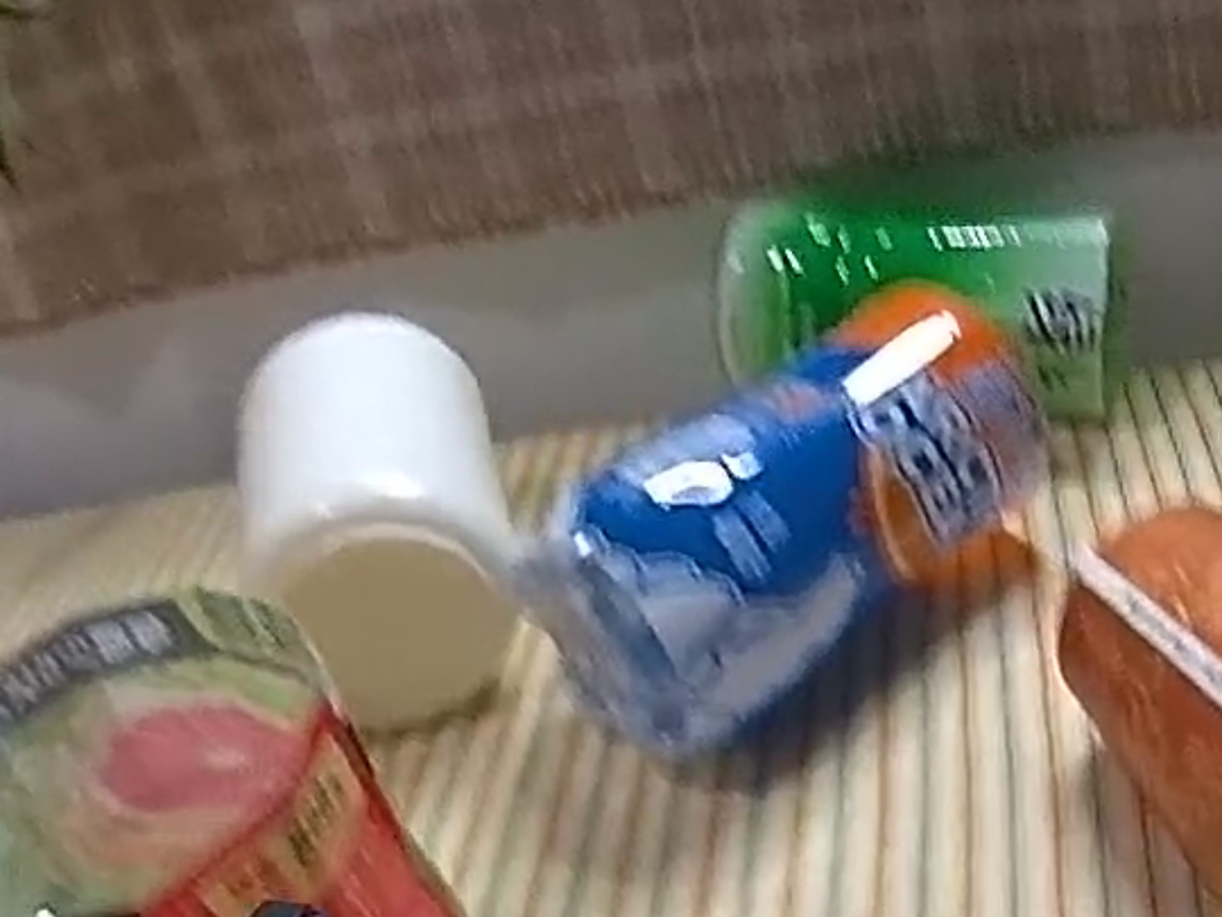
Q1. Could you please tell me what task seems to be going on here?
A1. Picking up or sorting household items

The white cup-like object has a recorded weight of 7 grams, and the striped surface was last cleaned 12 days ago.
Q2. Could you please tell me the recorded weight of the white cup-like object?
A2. 7 grams

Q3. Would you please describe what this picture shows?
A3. A blurry close-up shows a white cup-like object, a shiny blue and orange item, a green item and a red and green package on a striped surface, with a brownish woven-looking surface behind them.

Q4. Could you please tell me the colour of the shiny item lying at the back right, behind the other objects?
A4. Green

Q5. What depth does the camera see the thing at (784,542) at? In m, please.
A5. around 0.294 metres

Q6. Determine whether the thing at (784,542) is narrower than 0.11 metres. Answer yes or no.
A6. yes

